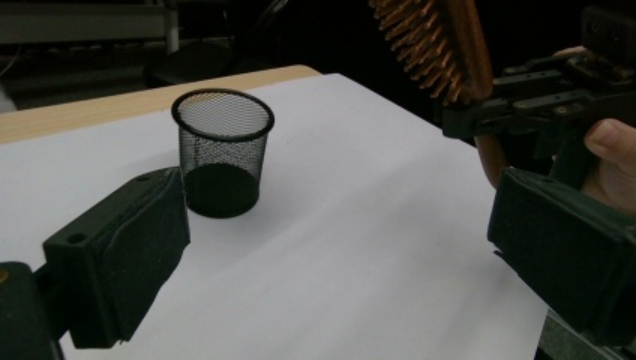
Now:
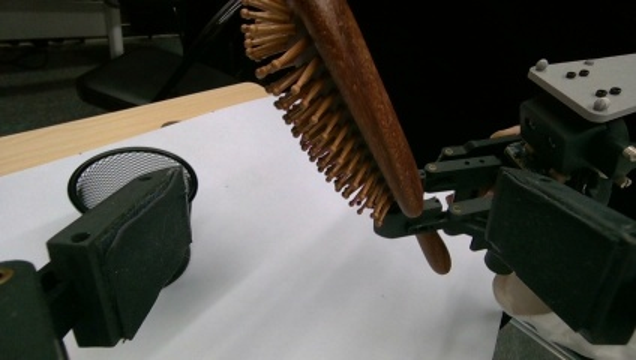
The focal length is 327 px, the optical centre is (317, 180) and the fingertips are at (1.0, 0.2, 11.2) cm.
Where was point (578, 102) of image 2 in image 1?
out of view
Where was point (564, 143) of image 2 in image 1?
[627, 30]
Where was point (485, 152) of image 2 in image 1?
[546, 67]
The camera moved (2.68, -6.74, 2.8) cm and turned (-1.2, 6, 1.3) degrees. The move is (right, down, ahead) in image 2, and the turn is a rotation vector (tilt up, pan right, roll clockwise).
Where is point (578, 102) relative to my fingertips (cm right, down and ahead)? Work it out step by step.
Match in image 1: out of view, so can't triangulate
Depth ≈ 15.9 cm
Right of the camera = (x - centre x) · depth / focal length = (578 - 317) · 15.9 / 327 = 12.7 cm
Down from the camera = (y - centre y) · depth / focal length = (102 - 180) · 15.9 / 327 = -3.8 cm
Offset = (right, down, depth) - fingertips = (12.7, -3.8, 15.9) - (1.0, 0.2, 11.2) = (11.7, -4.0, 4.7) cm
Would the fingertips close on that exact spot? no
